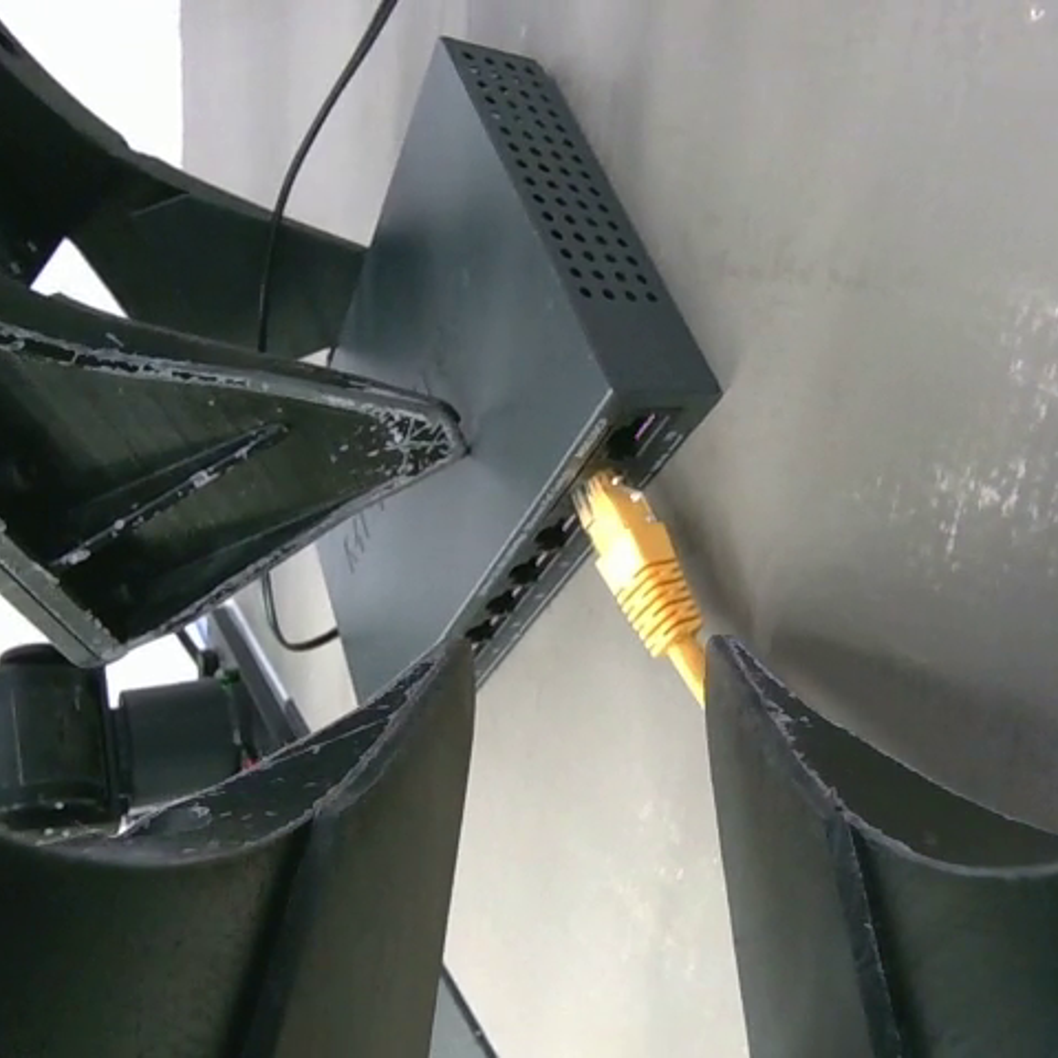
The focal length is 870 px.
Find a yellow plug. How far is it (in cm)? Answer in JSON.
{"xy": [640, 567], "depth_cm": 15.7}
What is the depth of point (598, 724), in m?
0.20
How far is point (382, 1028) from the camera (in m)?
0.08
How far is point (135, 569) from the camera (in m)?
0.17
